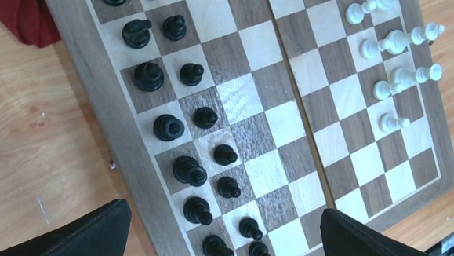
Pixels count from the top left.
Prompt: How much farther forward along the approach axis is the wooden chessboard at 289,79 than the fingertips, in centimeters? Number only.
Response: 14.1

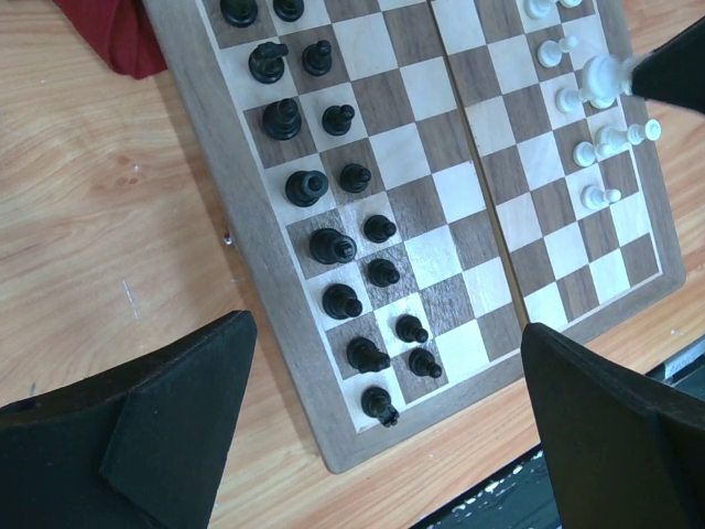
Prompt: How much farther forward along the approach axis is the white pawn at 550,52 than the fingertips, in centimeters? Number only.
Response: 20.9

